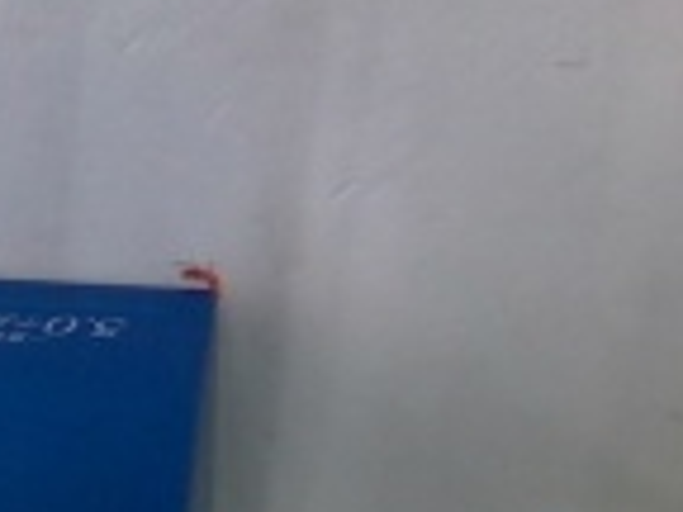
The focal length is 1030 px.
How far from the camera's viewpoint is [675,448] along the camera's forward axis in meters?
0.272

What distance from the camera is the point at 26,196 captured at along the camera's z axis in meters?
0.239

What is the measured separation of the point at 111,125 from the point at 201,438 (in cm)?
8.1

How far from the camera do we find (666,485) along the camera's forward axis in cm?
27.5

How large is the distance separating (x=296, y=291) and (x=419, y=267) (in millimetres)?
30

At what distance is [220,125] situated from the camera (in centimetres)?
23.8

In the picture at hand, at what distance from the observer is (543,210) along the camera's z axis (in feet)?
0.819

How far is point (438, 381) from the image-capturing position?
26.1cm

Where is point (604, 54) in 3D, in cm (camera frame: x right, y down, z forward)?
(6.0, -4.7, 23.9)

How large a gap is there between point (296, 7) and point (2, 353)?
0.325 feet

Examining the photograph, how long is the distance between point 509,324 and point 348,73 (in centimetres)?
7.4

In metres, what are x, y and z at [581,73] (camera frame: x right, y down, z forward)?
(0.055, -0.042, 0.240)

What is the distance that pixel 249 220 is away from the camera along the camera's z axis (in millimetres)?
245

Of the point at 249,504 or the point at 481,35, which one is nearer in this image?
the point at 481,35

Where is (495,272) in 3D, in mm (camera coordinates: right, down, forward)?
(36, 4, 254)

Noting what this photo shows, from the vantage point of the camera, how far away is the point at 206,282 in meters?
0.249

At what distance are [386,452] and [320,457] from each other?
17mm

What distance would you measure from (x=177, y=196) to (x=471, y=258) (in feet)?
0.236

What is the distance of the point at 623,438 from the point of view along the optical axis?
270mm
